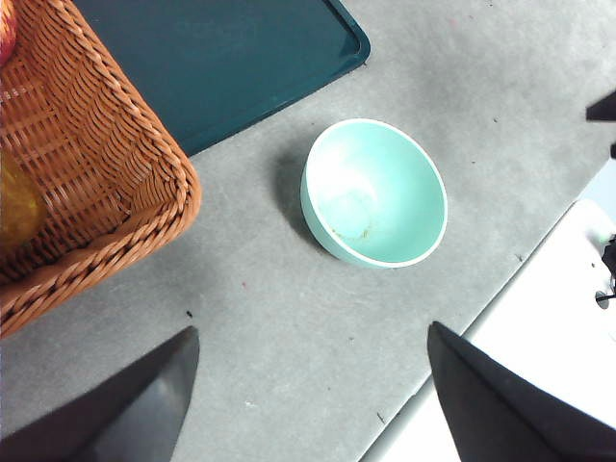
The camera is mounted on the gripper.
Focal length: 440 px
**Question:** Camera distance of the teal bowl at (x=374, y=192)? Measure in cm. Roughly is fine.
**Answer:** The depth is 40 cm.

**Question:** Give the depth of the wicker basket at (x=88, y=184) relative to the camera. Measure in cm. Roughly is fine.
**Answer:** Somewhere near 29 cm.

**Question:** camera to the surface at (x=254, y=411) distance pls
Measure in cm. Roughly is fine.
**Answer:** Roughly 29 cm.

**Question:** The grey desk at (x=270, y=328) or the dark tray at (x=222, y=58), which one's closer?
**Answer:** It's the grey desk.

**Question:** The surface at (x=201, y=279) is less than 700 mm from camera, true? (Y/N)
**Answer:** Y.

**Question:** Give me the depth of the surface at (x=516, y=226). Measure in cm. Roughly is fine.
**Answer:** 45 cm.

